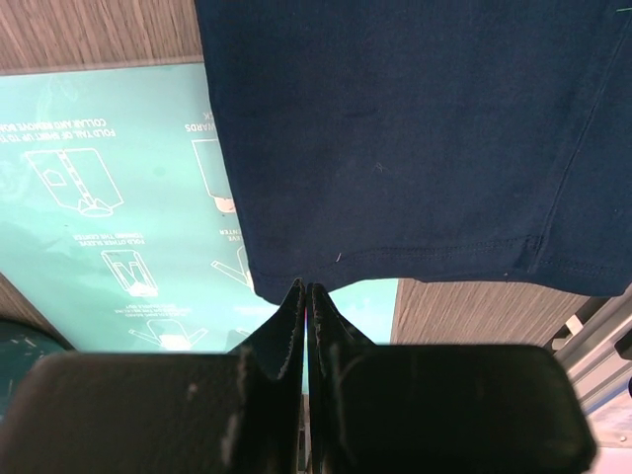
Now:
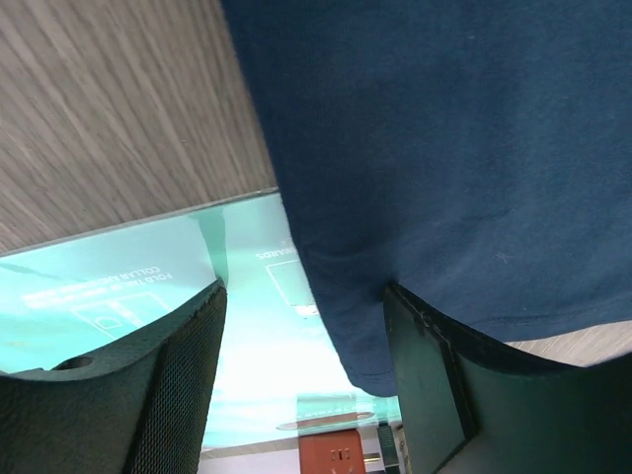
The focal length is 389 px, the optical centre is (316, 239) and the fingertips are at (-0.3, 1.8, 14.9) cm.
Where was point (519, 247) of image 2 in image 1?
[394, 161]
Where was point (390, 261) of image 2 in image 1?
[289, 151]
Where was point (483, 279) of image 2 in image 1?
[369, 197]
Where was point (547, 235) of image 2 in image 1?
[414, 153]
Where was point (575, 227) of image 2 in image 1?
[434, 148]
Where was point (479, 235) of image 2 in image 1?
[357, 134]
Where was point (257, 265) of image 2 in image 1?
[185, 138]
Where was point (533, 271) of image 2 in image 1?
[409, 194]
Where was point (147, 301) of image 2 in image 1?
[91, 159]
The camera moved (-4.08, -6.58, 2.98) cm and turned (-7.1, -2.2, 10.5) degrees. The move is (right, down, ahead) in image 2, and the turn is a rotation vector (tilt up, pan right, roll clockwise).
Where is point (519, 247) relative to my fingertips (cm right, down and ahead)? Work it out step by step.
Match in image 1: (394, 161)
Lens distortion: small
Without the rotation = (394, 161) rotated by (7.1, 2.2, -10.5) degrees = (392, 94)
Shift in y = 94 - 247 = -153 px
Pixels from centre = 94 - 239 = -145 px
Depth = (focal length × move down - pixels from centre × move ahead) / shift = (389 × (-6.58) - (-145) × 2.98) / (-153) = (-2559.62 - (-432.1)) / (-153) = -2127.52 / (-153) = 13.9 cm
Right of the camera = (x - centre x) × depth / focal length = (519 - 316) × 13.9 / 389 = 7.3 cm
Down from the camera = (y - centre y) × depth / focal length = (247 - 239) × 13.9 / 389 = 0.3 cm
Offset = (right, down, depth) - fingertips = (7.3, 0.3, 13.9) - (-0.3, 1.8, 14.9) = (7.6, -1.5, -1.0) cm
If I closed now, would that point be between the fingertips? no
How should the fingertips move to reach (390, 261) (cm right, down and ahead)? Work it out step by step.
Match in image 1: (289, 151)
Lens distortion: small
Without the rotation = (289, 151) rotated by (7.1, 2.2, -10.5) degrees = (283, 105)
Shift in y = 105 - 261 = -156 px
Pixels from centre = 105 - 239 = -134 px
Depth = (focal length × move down - pixels from centre × move ahead) / shift = (389 × (-6.58) - (-134) × 2.98) / (-156) = (-2559.62 - (-399.32)) / (-156) = -2160.3 / (-156) = 13.8 cm
Right of the camera = (x - centre x) × depth / focal length = (390 - 316) × 13.8 / 389 = 2.6 cm
Down from the camera = (y - centre y) × depth / focal length = (261 - 239) × 13.8 / 389 = 0.8 cm
Offset = (right, down, depth) - fingertips = (2.6, 0.8, 13.8) - (-0.3, 1.8, 14.9) = (2.9, -1.0, -1.1) cm
If I closed now, would that point be between the fingertips? maybe
